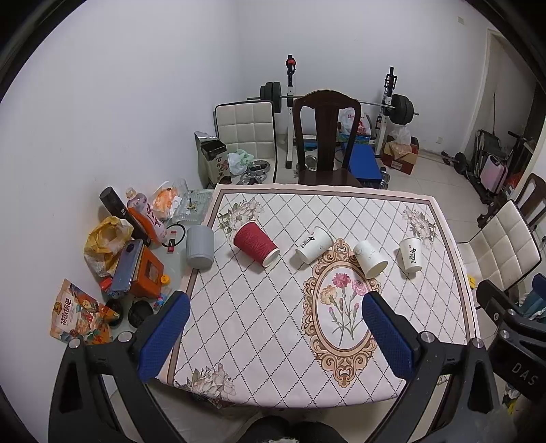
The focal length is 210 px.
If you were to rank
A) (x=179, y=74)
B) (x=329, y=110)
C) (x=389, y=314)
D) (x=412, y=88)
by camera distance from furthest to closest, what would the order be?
1. (x=412, y=88)
2. (x=329, y=110)
3. (x=179, y=74)
4. (x=389, y=314)

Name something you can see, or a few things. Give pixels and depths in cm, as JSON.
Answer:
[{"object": "grey cup", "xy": [200, 247], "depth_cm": 54.4}, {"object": "red ribbed cup", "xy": [255, 243], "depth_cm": 54.7}, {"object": "dark wooden chair", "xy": [326, 136], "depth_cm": 118.8}, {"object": "orange box", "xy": [145, 274], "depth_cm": 48.4}, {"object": "white cup", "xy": [313, 245], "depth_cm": 54.5}, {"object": "patterned tablecloth", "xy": [266, 327], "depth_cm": 47.5}]

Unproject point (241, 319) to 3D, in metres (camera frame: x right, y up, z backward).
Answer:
(-0.084, -0.222, -0.491)

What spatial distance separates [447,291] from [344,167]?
3.638 feet

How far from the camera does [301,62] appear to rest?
5.133ft

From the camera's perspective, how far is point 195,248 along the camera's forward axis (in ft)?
1.770

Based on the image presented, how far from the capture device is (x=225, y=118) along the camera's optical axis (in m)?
1.274

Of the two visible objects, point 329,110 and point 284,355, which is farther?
point 329,110

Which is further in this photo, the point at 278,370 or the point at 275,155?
the point at 275,155

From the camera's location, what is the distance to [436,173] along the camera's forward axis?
2007mm

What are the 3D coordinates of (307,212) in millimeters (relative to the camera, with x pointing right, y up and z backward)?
(112, 63, -695)

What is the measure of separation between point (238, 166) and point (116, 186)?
2.771 feet

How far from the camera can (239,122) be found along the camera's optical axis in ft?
4.243

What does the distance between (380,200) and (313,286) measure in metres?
0.435

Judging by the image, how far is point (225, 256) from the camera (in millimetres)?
610

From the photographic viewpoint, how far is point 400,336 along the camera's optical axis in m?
0.072

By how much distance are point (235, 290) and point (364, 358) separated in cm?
38.0

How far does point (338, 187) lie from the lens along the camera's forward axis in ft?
2.495
